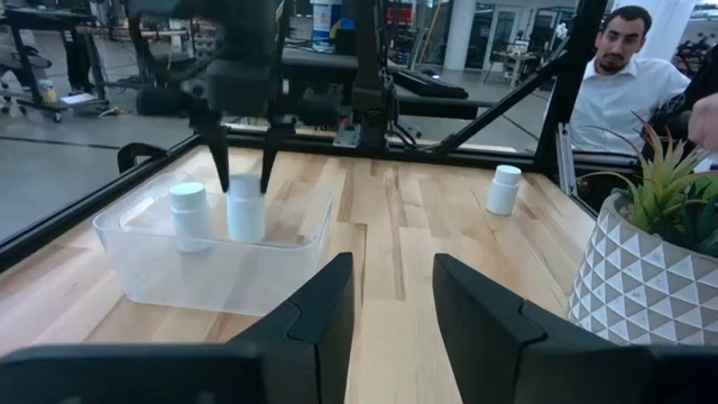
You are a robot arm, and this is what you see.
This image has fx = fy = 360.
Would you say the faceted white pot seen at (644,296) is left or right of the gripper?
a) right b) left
a) right
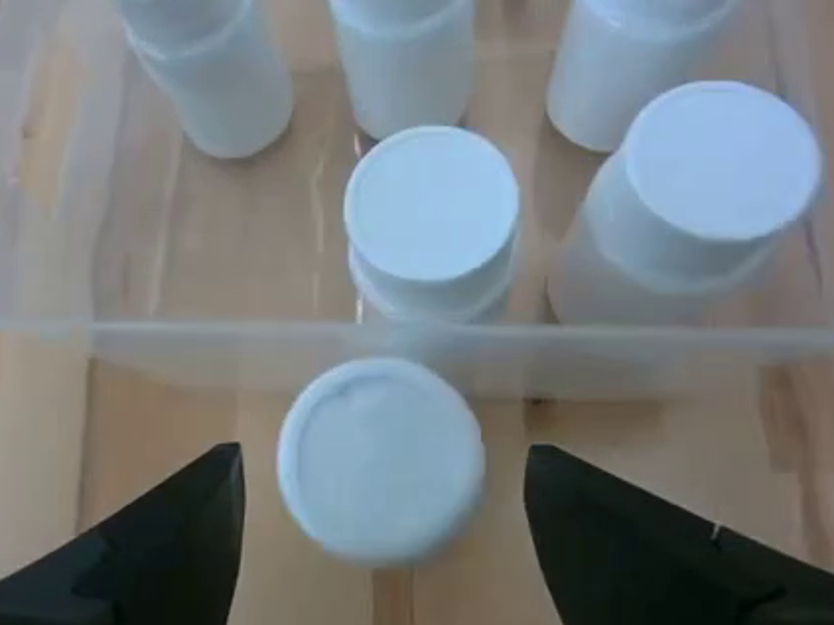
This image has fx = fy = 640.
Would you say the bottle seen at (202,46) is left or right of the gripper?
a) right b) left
b) left
